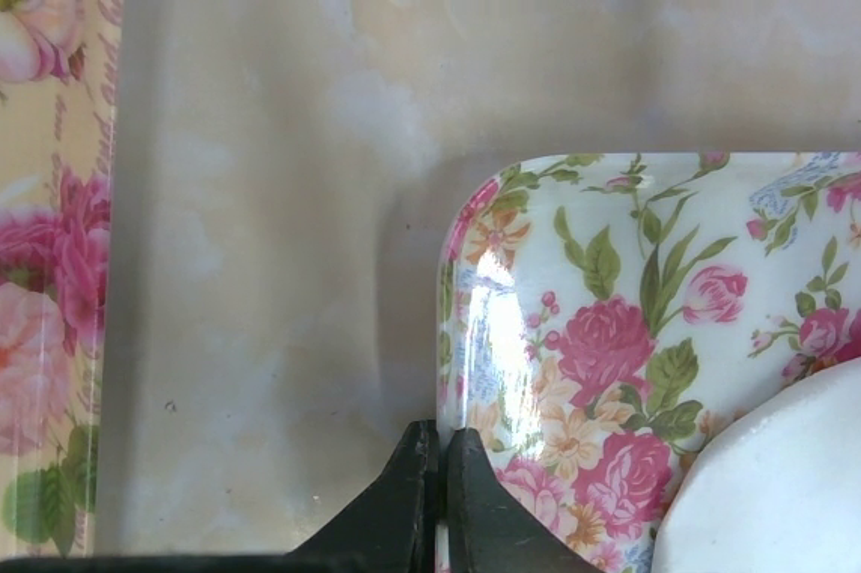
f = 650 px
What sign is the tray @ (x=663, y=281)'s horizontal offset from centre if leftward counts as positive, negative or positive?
negative
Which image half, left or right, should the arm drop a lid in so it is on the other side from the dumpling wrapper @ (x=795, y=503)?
left
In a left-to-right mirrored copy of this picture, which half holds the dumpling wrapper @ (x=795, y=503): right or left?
left
